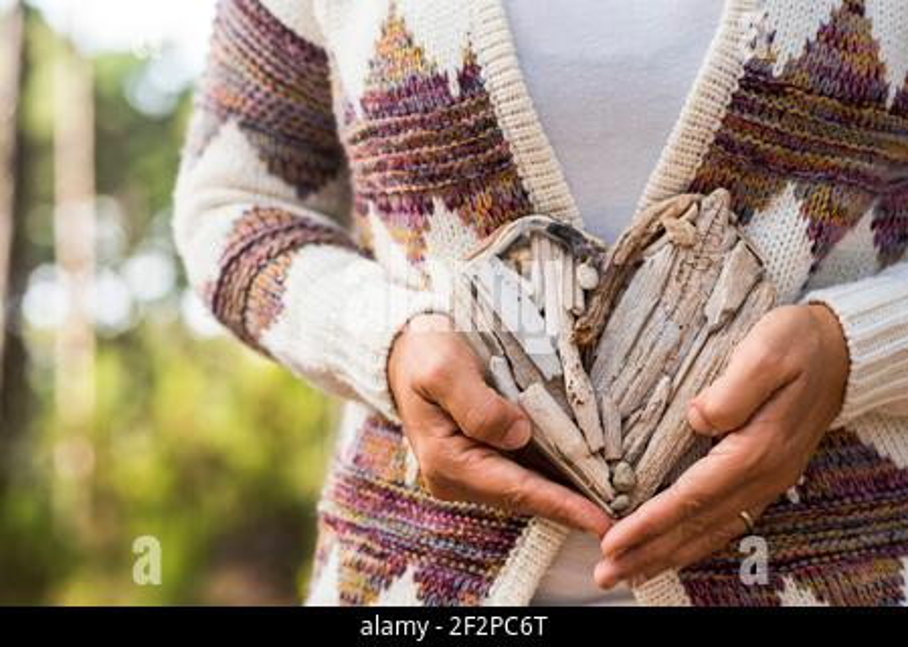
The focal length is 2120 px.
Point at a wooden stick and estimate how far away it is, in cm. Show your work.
Pixel: (567, 443)
Endpoints: (528, 389), (609, 500)
Size in the image = √((609 - 528)² + (500 - 389)²) = 137 px
Real size ≈ 7.2 cm
Distance from the camera = focal length · real size / size in the image = 2120 · 7.2 / 137 = 111.4 cm
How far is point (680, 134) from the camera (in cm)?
113.5
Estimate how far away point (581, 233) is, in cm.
113.9
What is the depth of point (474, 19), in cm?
115.3
